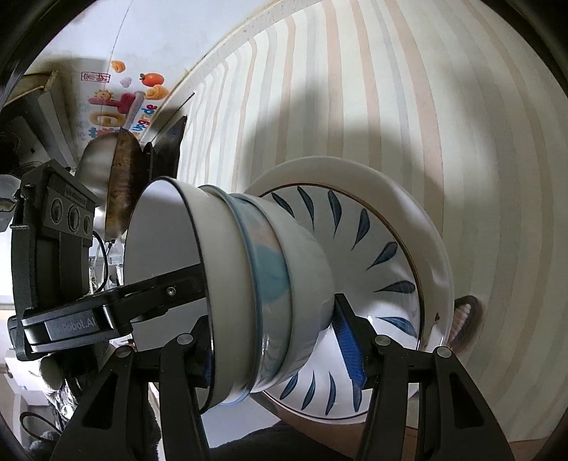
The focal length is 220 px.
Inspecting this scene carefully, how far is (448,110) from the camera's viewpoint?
0.099 metres

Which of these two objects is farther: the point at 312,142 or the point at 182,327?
the point at 312,142

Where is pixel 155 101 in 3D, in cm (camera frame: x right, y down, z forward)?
(-33.5, -36.8, 41.8)

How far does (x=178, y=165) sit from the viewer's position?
0.406 m

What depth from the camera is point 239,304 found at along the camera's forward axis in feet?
0.224

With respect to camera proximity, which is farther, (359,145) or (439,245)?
(359,145)

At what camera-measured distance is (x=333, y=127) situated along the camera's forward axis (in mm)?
166

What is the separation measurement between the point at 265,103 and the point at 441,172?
204mm

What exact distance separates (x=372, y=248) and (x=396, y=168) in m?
0.063

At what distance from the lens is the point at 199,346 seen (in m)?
0.072

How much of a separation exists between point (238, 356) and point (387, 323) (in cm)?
9.2

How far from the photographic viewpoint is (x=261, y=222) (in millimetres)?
92

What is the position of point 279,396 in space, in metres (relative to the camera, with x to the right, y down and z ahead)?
(-0.003, 0.133, 0.155)

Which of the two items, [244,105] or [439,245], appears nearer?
[439,245]

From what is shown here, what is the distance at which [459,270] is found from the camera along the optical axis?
0.344 ft

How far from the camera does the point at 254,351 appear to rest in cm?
7.3

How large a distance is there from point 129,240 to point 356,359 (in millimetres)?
151

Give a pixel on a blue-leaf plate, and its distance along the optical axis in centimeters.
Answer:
(383,262), 11.4 centimeters
